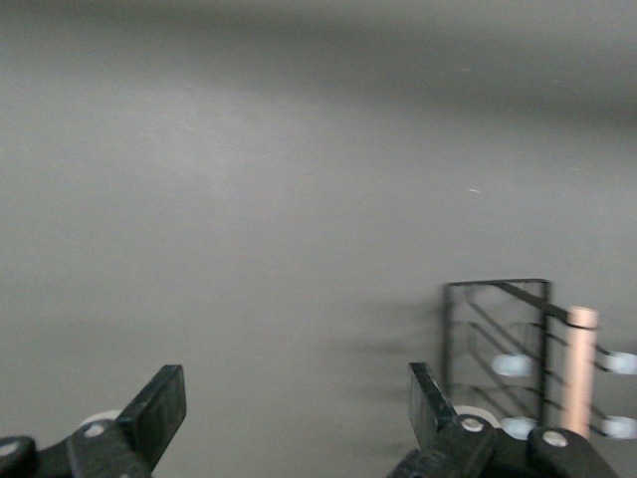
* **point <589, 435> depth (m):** 0.518
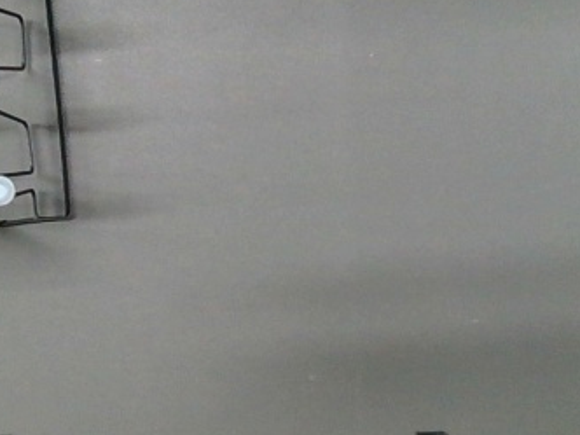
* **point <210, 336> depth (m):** 0.607
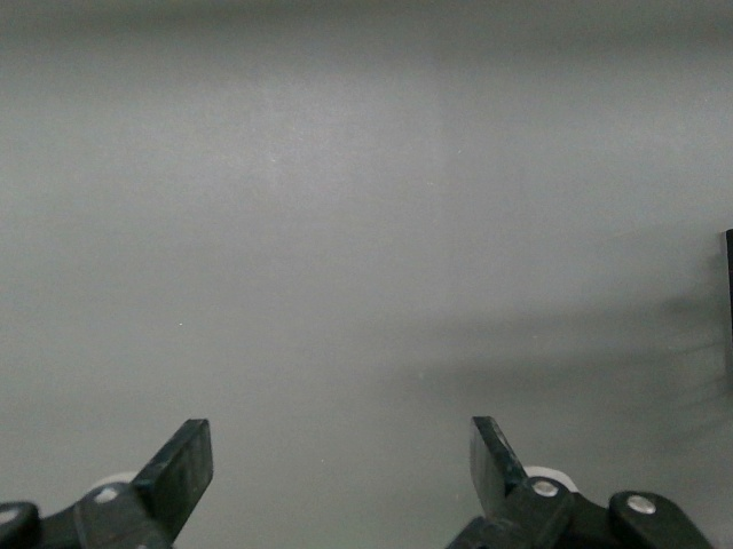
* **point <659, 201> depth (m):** 0.546
